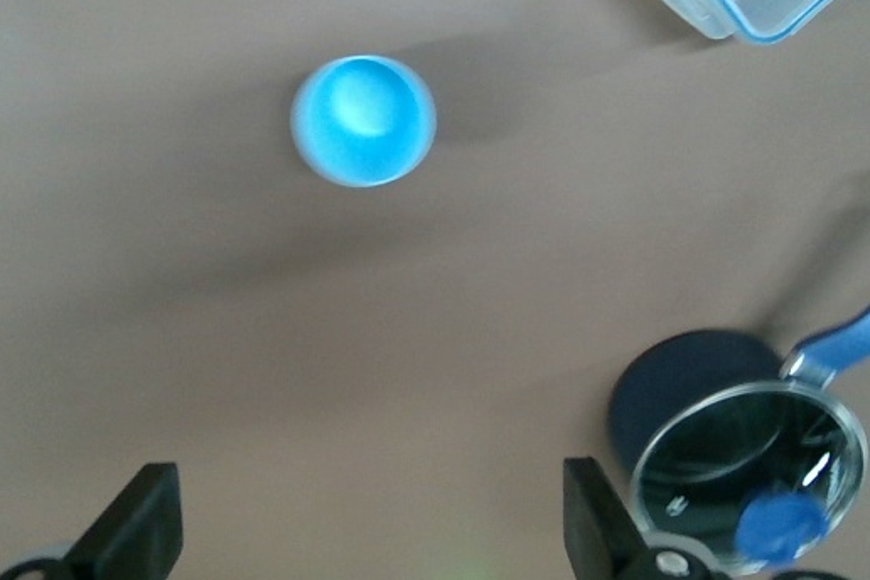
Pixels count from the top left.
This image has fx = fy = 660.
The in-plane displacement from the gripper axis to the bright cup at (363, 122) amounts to 2.1 cm to the left and 9.9 cm up.
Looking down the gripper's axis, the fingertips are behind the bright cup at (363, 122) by 27.0 cm.
